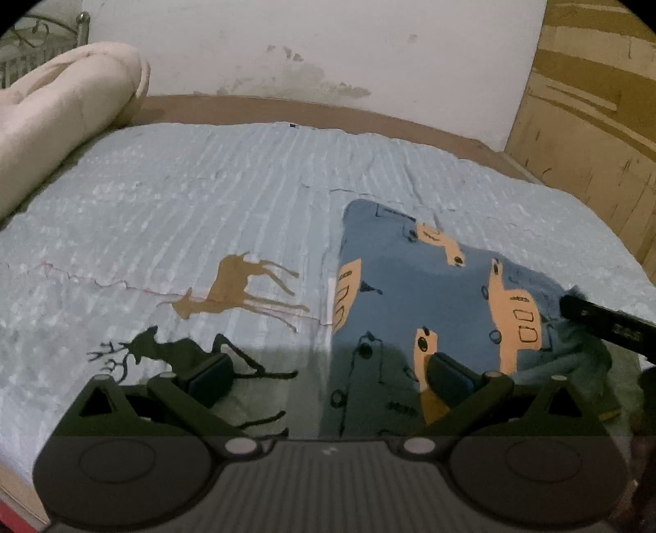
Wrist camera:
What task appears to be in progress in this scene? Folding a patterned cloth item
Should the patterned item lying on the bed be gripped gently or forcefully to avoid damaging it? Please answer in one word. Gently
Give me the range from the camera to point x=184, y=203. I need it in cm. 27.9 centimetres
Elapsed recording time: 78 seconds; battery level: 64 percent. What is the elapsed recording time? 78 seconds
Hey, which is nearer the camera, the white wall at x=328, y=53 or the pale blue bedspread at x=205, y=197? the pale blue bedspread
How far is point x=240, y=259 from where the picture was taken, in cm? 22.0 centimetres
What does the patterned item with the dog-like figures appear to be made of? Soft woven fabric
